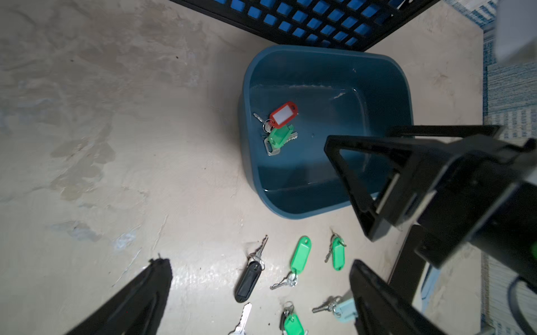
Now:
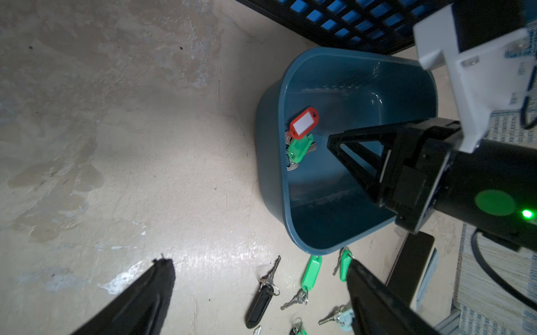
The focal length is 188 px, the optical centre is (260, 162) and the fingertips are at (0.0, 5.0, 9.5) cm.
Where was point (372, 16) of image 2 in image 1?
[331, 21]
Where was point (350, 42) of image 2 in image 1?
[321, 45]
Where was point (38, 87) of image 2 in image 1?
[74, 87]
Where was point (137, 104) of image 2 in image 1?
[143, 99]
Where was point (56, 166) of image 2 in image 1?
[83, 143]
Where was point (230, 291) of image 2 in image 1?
[219, 262]
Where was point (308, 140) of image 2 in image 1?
[288, 129]
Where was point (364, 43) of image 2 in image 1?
[334, 45]
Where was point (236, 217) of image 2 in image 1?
[224, 195]
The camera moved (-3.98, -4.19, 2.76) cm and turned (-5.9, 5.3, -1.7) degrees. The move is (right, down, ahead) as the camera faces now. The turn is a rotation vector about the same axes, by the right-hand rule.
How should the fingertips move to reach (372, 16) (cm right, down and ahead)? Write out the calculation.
In image 1: (331, 21)
Lens distortion: small
With the camera's turn undone = (331, 21) rotated by (5.9, -5.3, 1.7) degrees = (322, -4)
Shift in x = 322 − 372 = -50 px
Pixels from centre = 322 − 260 = 62 px
Depth = (focal length × move right − pixels from centre × move ahead) ÷ shift = (188 × (-3.98) − 62 × 2.76) ÷ (-50) = (-748.24 − 171.12) ÷ (-50) = -919.36 ÷ (-50) = 18.4 cm
Right of the camera ≈ 11.1 cm
Down from the camera ≈ -13.4 cm
From the fingertips = (right, down, depth) − fingertips = (11.1, -13.4, 18.4) − (0.0, 5.0, 9.5) = (11.1, -18.4, 8.9) cm
Would closing now pinch that exact spot? no
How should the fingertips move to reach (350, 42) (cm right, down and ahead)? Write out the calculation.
In image 1: (321, 45)
Lens distortion: small
With the camera's turn undone = (321, 45) rotated by (5.9, -5.3, 1.7) degrees = (310, 22)
Shift in x = 310 − 350 = -40 px
Pixels from centre = 310 − 260 = 50 px
Depth = (focal length × move right − pixels from centre × move ahead) ÷ shift = (188 × (-3.98) − 50 × 2.76) ÷ (-40) = (-748.24 − 138) ÷ (-40) = -886.24 ÷ (-40) = 22.2 cm
Right of the camera ≈ 10.6 cm
Down from the camera ≈ -13.4 cm
From the fingertips = (right, down, depth) − fingertips = (10.6, -13.4, 22.2) − (0.0, 5.0, 9.5) = (10.6, -18.4, 12.7) cm
Would closing now pinch that exact spot? no
